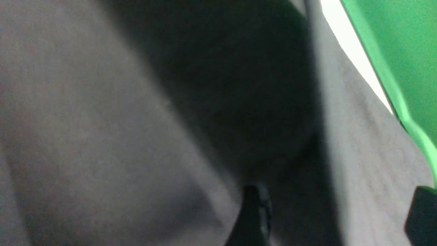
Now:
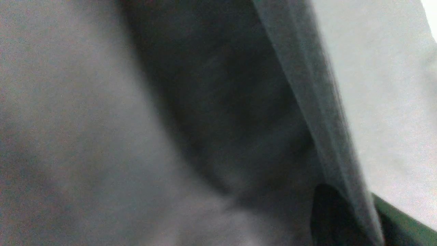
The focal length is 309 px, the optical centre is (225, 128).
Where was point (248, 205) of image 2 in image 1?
out of view
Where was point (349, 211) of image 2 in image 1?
on the gripper
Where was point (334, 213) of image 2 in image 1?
on the gripper
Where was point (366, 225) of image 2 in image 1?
on the gripper
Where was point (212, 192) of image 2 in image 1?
out of view
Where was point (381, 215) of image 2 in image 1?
on the gripper
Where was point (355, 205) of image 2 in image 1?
on the gripper
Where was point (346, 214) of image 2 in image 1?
on the gripper
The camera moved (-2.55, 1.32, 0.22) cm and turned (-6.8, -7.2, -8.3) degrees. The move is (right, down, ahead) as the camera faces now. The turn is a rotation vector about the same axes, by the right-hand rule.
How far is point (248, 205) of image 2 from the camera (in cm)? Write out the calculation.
Match in image 1: out of view, so can't triangulate
Depth ~ 12.9 cm
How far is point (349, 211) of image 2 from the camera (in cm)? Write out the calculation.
Match in image 1: it moves with the camera, so can't triangulate
Depth ~ 9.1 cm
